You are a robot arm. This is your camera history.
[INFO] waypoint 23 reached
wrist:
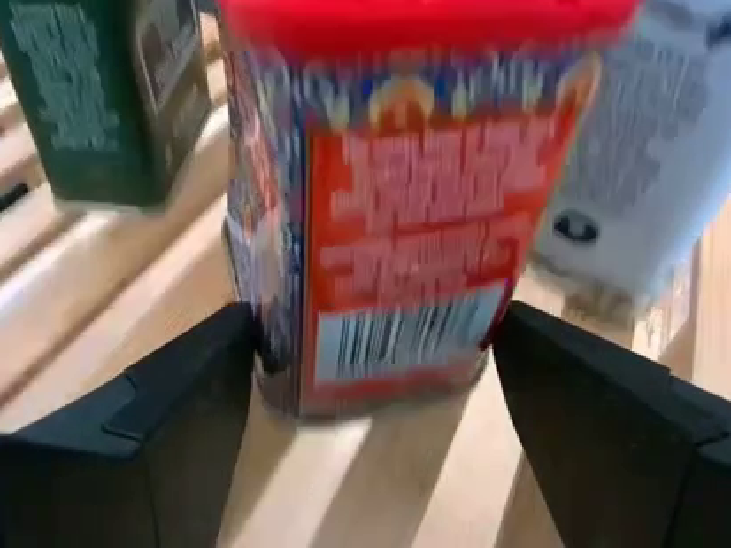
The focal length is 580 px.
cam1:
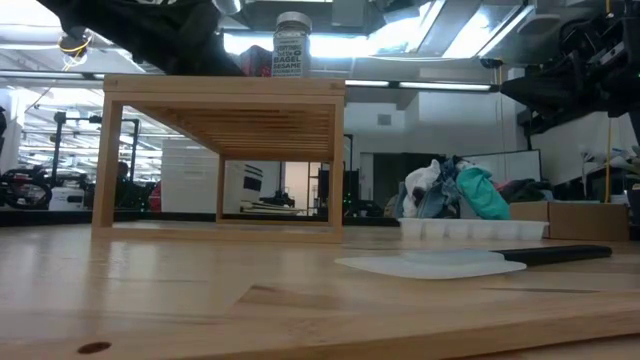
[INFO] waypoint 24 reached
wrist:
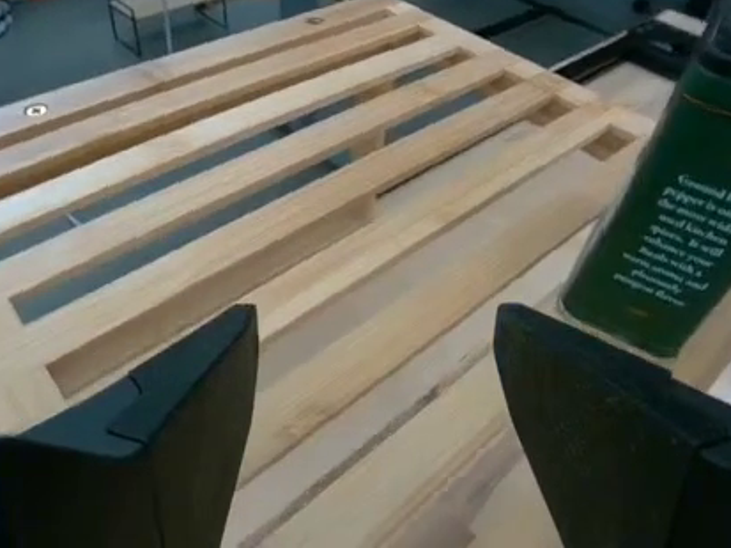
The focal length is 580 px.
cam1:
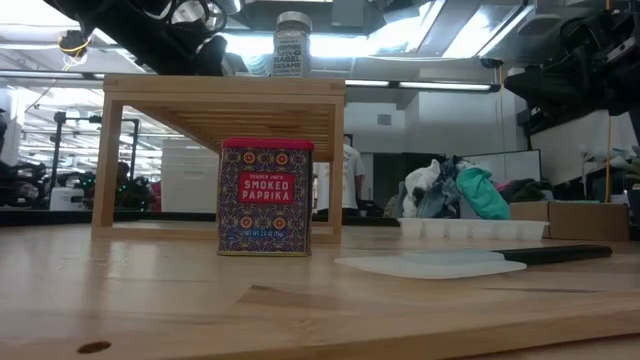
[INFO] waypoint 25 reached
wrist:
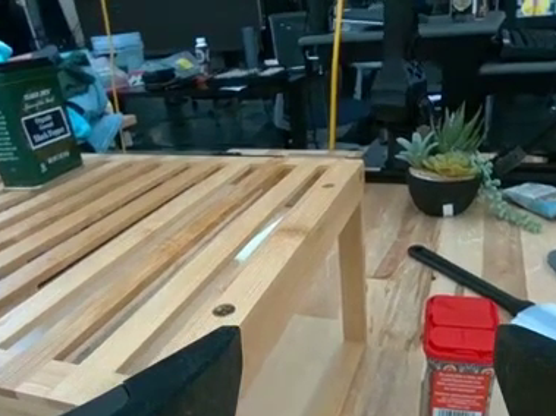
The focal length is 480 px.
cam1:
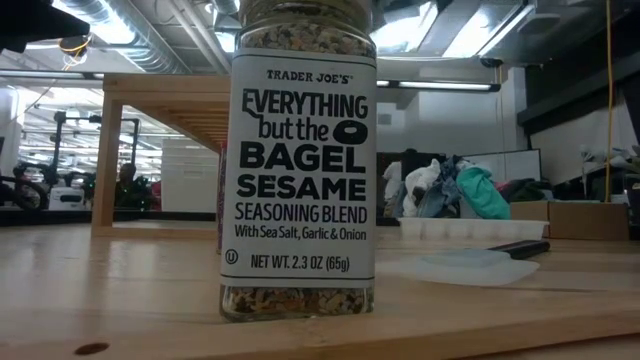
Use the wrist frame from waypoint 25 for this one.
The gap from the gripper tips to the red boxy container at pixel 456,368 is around 20.0 centimeters.
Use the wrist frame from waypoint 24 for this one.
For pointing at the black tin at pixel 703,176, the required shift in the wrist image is up.
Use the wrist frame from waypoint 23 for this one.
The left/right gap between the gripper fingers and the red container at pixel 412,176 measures 0.2 centimeters to the right.
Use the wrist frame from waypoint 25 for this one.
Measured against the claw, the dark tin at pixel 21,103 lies left.
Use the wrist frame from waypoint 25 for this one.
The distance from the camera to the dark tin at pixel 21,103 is 31.6 centimeters.
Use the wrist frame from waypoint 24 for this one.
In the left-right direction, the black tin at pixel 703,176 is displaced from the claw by 7.1 centimeters to the right.
